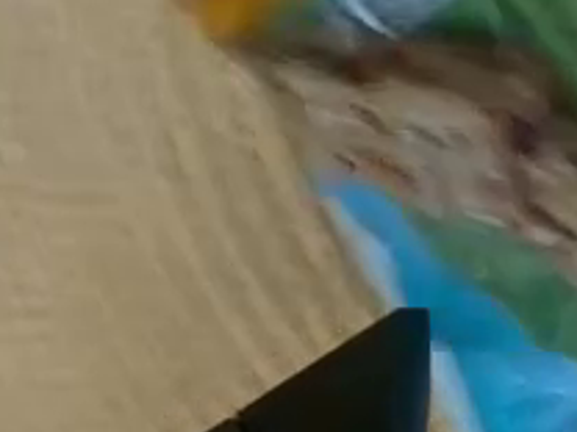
> Work out how far point (6,261) is from the camera's viewpoint.
Approximately 13.8 cm.
> Which object, point (198,336) or point (503,37), has more distance to the camera?
Point (198,336).
> Is point (522,178) nearer the camera than point (201,289), or is it the reverse?
Point (522,178).
> What's the camera's distance to point (98,209)?
Approximately 13.1 cm.
> Give me the depth of point (353,65).
Approximately 11.0 cm.
> If I drew a straight line from point (353,65) to point (6,261), how long would it be?
Approximately 5.9 cm.
